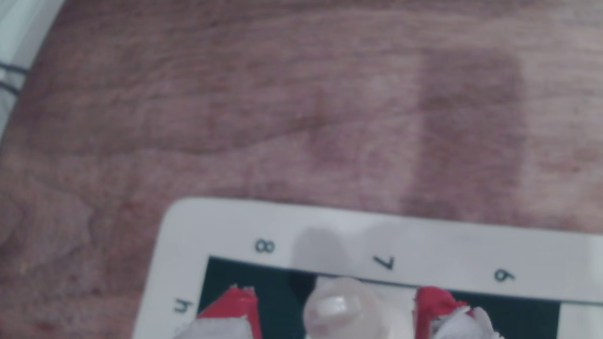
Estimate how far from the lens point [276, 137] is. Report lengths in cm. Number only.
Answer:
18.4
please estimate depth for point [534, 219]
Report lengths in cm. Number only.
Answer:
15.2
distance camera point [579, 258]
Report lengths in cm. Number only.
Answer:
14.3
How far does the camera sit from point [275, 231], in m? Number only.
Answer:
0.169
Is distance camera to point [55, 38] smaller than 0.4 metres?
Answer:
Yes.
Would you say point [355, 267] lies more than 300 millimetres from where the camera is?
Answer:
No.
